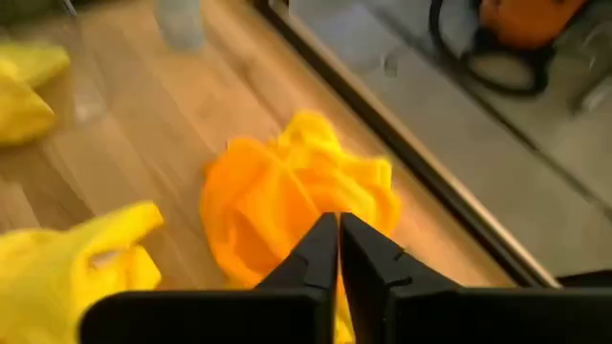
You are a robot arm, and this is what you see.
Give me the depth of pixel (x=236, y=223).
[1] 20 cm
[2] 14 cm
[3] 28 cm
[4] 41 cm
[3]
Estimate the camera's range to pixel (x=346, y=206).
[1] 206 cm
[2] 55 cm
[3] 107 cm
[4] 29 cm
[4]
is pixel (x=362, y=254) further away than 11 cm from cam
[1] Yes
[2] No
[2]
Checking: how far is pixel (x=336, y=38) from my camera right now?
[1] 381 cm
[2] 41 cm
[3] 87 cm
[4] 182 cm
[4]
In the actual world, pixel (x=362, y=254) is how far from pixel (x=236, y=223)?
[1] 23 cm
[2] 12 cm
[1]
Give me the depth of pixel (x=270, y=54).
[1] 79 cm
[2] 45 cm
[2]
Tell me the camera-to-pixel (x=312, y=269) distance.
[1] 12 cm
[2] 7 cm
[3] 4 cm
[2]
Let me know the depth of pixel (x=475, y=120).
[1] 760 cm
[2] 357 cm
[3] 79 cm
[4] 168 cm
[4]
